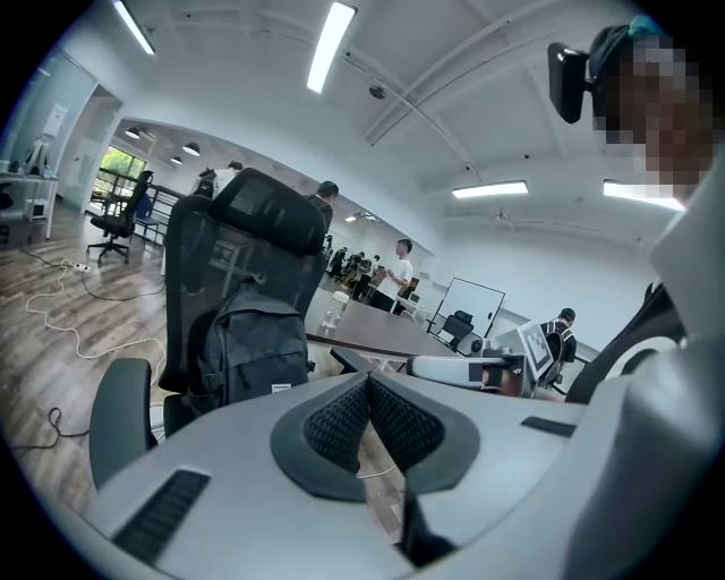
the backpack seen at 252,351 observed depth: 35 centimetres
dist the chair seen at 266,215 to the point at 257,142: 328 centimetres
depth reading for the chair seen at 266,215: 45 centimetres
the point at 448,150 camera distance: 223 centimetres
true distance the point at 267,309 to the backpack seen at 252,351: 11 centimetres
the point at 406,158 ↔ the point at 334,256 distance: 300 centimetres
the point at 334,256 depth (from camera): 470 centimetres
